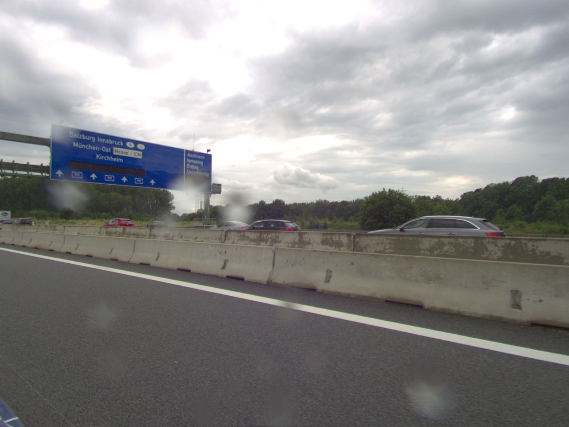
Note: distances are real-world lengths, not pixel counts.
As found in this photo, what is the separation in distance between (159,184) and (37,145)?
13879 millimetres

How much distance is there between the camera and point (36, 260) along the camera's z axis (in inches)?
486

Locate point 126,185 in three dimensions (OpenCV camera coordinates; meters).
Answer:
(-19.08, -3.21, 41.62)

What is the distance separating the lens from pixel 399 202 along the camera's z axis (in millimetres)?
57236

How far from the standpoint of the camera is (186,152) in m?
48.6

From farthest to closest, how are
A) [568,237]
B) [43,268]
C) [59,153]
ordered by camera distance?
[59,153] → [43,268] → [568,237]

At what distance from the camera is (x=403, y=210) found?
181 feet

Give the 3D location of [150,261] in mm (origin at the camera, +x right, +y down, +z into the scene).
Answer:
(-4047, 1415, 10536)

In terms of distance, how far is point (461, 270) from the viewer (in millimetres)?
5570

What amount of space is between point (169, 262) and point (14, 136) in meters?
34.8

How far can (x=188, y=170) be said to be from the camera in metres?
48.9

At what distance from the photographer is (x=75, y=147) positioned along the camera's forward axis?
3707 centimetres

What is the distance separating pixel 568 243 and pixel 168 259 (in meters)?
9.88

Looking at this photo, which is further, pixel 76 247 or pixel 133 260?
pixel 76 247

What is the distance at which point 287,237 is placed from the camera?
1300 centimetres

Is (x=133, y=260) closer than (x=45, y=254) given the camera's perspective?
Yes

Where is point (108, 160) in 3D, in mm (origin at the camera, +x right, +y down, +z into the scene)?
(-20347, -5951, 40014)

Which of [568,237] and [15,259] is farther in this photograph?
[15,259]

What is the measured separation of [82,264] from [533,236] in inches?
544

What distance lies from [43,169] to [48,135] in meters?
3.55

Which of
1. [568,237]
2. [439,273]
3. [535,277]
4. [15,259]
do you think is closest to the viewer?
[535,277]

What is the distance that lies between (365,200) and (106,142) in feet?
129

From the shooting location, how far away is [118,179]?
134 feet
